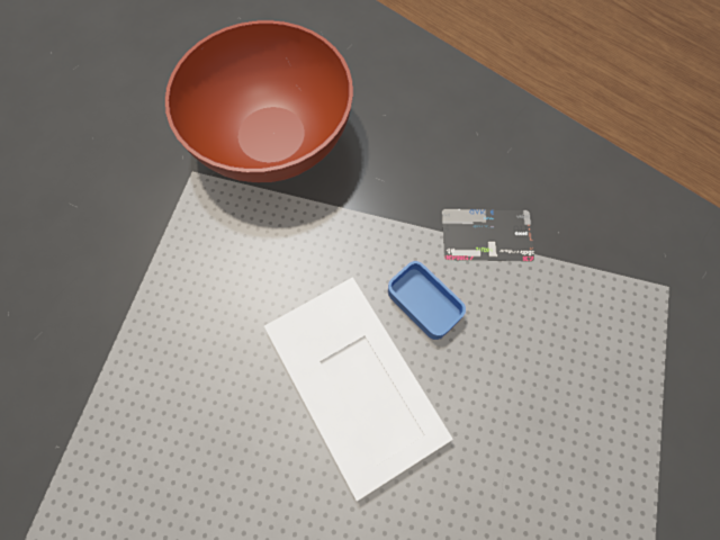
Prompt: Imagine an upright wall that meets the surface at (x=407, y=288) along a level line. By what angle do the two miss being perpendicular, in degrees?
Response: 0

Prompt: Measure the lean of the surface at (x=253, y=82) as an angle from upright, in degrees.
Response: 46

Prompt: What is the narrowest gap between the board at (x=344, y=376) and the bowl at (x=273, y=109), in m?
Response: 0.108

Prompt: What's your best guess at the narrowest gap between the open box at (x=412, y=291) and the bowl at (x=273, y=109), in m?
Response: 0.126

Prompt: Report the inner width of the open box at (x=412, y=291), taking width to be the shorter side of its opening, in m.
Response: 0.036

